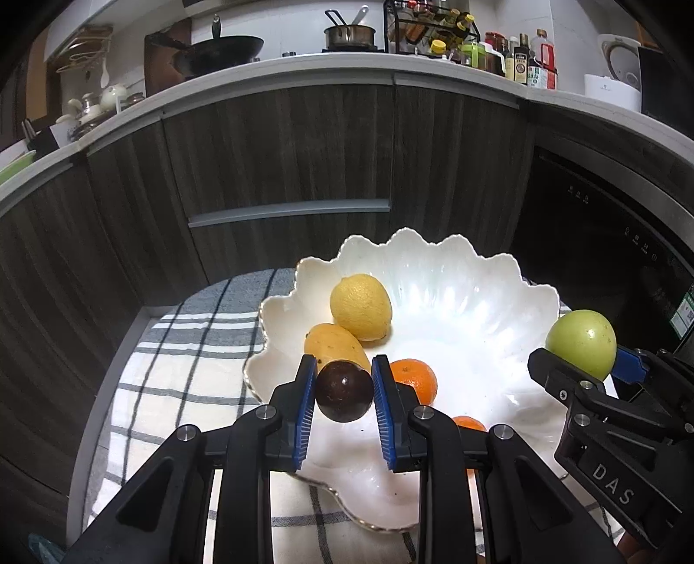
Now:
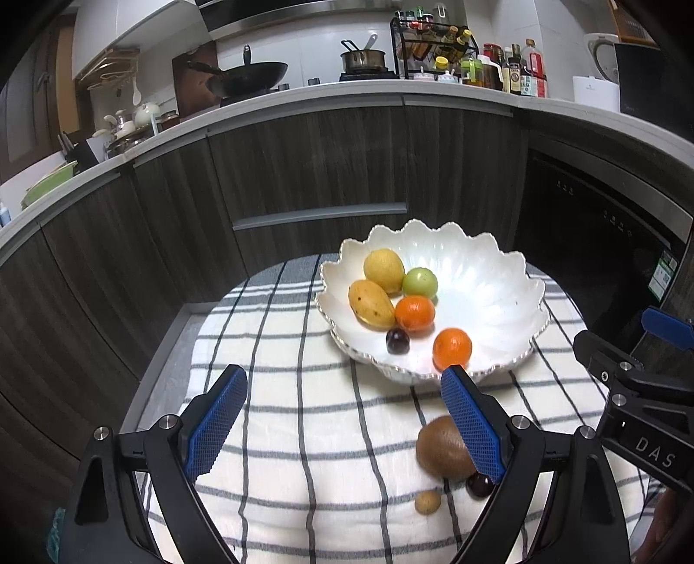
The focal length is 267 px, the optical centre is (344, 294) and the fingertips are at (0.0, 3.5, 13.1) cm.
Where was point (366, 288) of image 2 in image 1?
[330, 344]
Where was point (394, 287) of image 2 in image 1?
[374, 334]
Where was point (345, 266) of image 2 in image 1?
[302, 300]
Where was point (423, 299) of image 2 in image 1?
[420, 364]
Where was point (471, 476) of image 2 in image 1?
out of view
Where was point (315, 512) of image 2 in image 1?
out of view
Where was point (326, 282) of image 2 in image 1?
[268, 333]
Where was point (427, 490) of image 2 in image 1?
out of view
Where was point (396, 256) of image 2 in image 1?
[378, 286]
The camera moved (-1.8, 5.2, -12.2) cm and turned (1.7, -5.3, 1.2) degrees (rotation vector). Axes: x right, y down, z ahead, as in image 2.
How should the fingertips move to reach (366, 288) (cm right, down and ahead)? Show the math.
In image 1: (330, 344)
Lens distortion: small
Without the rotation = (330, 344) rotated by (-1.7, 5.3, -1.2) degrees = (356, 352)
Parallax in y = 352 - 288 = 64 px
Pixels from centre = 352 - 294 = 58 px
Depth = (focal length · move down - pixels from centre · move ahead) / parallax = (267 · 5.2 - 58 · (-12.2)) / 64 = (1388.4 - (-707.6)) / 64 = 2096 / 64 = 32.8 cm
Right of the camera = (x - centre x) · depth / focal length = (366 - 344) · 32.8 / 267 = 2.7 cm
Down from the camera = (y - centre y) · depth / focal length = (288 - 294) · 32.8 / 267 = -0.7 cm
From the fingertips = (right, down, depth) - fingertips = (2.7, -0.7, 32.8) - (0.0, 3.5, 13.1) = (2.7, -4.2, 19.7) cm
Between the fingers? no
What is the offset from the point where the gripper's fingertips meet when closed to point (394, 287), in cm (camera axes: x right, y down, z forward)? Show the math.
In image 1: (374, 334)
Lens distortion: small
Without the rotation = (374, 334) rotated by (-1.7, 5.3, -1.2) degrees = (400, 342)
Parallax in y = 342 - 287 = 55 px
Pixels from centre = 342 - 294 = 48 px
Depth = (focal length · move down - pixels from centre · move ahead) / parallax = (267 · 5.2 - 48 · (-12.2)) / 55 = (1388.4 - (-585.6)) / 55 = 1974 / 55 = 35.9 cm
Right of the camera ≈ 6.9 cm
Down from the camera ≈ -1.0 cm
From the fingertips = (right, down, depth) - fingertips = (6.9, -1.0, 35.9) - (0.0, 3.5, 13.1) = (6.9, -4.5, 22.8) cm
Between the fingers? no
